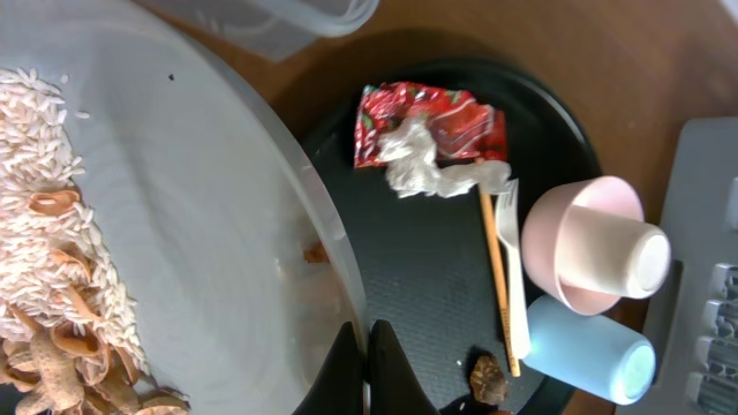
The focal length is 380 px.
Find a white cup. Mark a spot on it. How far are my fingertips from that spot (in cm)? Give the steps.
Where the fingertips would meet: at (366, 341), depth ≈ 9.5 cm
White cup: at (614, 255), depth ≈ 27.7 cm
Forward = object depth - fingertip depth = 27.7 - 9.5 = 18.2 cm
Right of the fingertips ≈ 18.3 cm
Down from the fingertips ≈ 0.1 cm
Total distance = √(forward² + right² + down²) = √(18.2² + 18.3² + 0.1²) = 25.8 cm
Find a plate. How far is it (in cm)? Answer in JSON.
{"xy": [416, 235], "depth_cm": 28.5}
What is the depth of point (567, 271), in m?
0.30
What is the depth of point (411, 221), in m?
0.28
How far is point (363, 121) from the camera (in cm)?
23.7
